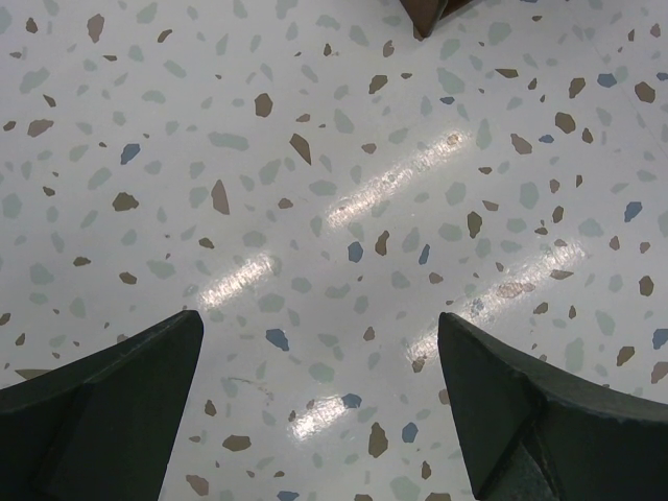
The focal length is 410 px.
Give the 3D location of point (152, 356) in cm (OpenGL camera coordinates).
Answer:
(-5.0, -2.8, -10.9)

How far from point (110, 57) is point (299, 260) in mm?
218

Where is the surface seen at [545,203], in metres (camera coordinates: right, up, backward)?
(0.163, 0.040, -0.321)

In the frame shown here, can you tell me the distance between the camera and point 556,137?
0.323 meters

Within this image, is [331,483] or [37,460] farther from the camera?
[331,483]

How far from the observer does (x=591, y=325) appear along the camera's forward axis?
319 millimetres

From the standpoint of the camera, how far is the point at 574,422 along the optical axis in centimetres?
6.5

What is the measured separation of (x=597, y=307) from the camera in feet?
1.047

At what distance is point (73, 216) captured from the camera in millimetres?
311

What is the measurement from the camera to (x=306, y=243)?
1.035 feet

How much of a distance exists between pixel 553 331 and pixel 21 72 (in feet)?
1.518

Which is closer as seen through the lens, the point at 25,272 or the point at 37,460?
the point at 37,460

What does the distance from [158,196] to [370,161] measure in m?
0.167

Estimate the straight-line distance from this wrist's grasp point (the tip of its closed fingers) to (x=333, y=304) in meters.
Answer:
0.167

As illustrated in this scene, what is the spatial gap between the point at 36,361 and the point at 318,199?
9.81 inches

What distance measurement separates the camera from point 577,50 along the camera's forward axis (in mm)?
326

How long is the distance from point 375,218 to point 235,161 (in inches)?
4.63

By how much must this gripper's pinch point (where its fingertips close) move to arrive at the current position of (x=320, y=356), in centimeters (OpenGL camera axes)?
(-0.7, -5.4, -16.5)

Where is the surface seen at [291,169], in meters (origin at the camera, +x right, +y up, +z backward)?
(-0.038, 0.066, -0.317)

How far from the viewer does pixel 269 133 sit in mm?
317

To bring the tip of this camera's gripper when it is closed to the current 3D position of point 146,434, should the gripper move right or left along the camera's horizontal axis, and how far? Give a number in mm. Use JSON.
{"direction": "left", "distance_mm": 42}

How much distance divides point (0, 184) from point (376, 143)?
0.292 m

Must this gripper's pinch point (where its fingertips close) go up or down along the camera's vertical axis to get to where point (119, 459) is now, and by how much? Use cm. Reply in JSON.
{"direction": "down", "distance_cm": 2.3}

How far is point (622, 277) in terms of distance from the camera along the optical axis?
0.321m
